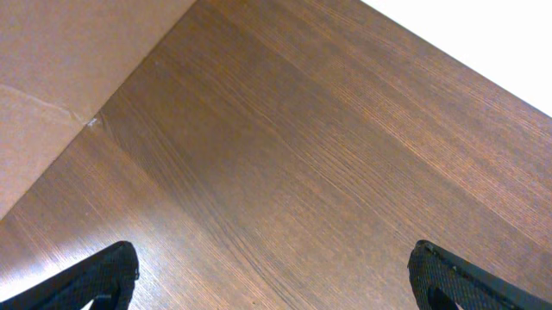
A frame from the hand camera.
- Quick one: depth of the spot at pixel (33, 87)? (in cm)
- 37.0 cm, roughly.
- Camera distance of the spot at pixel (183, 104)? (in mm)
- Estimated at 455 mm.
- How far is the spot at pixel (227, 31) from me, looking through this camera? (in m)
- Depth: 0.469 m.
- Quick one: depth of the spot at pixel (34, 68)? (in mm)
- 357 mm or so.
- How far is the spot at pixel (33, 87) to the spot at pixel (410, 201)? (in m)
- 0.529 m or so.
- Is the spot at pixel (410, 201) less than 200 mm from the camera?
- No
